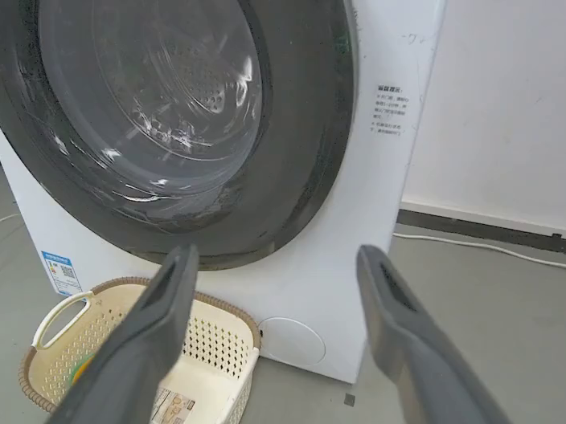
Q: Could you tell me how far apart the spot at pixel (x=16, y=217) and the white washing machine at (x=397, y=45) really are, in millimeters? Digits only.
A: 1121
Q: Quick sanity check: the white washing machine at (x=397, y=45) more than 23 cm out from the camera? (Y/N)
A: Y
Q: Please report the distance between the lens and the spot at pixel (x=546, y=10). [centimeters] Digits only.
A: 74.9
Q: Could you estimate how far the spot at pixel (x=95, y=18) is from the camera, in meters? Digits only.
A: 0.471
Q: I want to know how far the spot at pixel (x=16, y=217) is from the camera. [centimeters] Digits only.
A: 107.4
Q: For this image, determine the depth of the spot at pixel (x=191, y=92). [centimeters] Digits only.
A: 48.8
